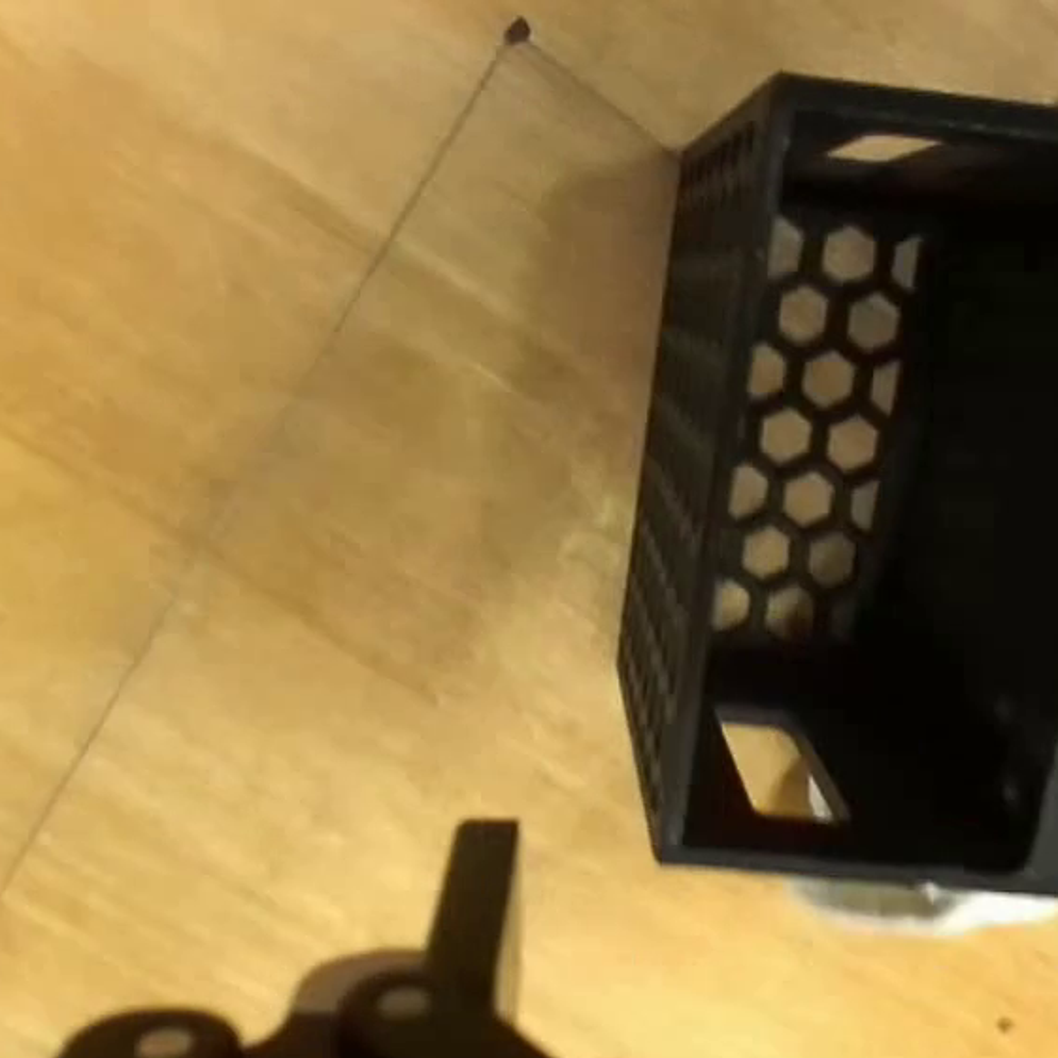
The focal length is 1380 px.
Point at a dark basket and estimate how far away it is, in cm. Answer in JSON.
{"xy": [949, 257], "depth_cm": 34.4}
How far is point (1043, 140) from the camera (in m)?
0.220
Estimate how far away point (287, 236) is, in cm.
34.1
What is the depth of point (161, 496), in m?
0.358
